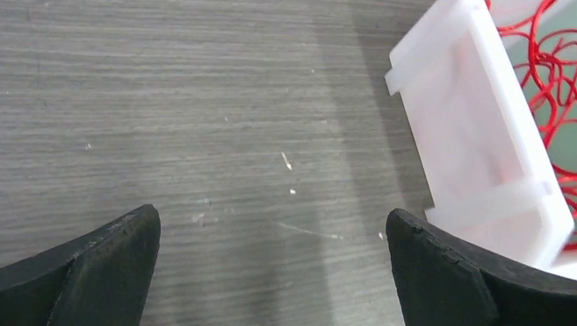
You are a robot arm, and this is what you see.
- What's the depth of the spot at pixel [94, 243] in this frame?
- 10.2 cm
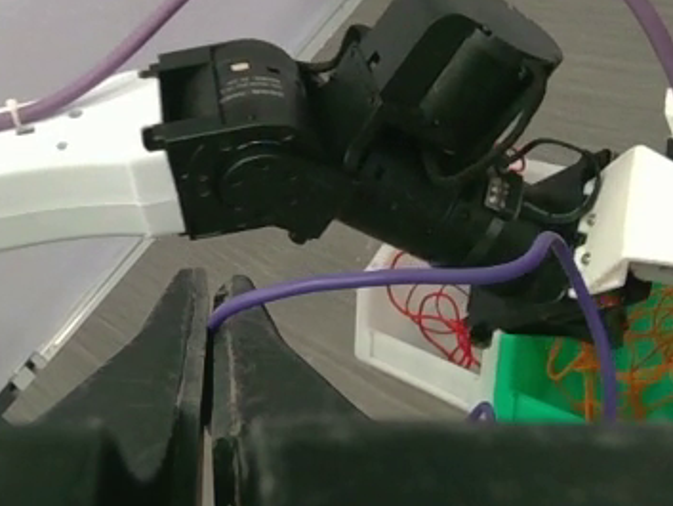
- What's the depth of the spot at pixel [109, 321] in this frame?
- 83.8 cm
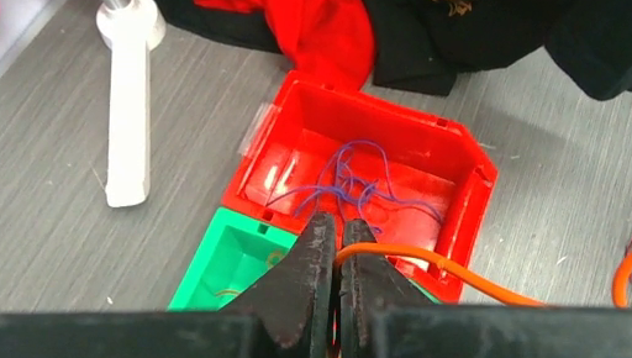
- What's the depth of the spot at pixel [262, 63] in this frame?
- 50.7 cm
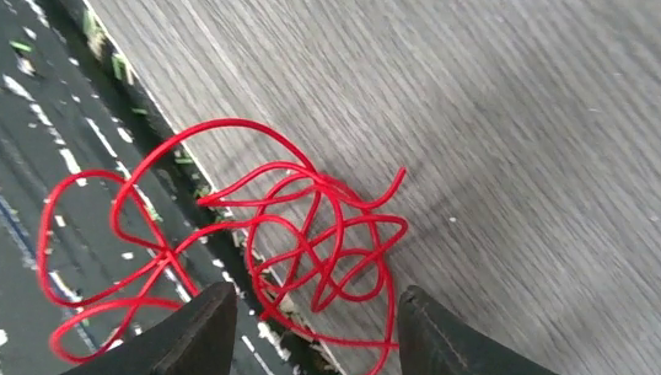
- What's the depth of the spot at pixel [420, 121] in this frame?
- 16.0 cm
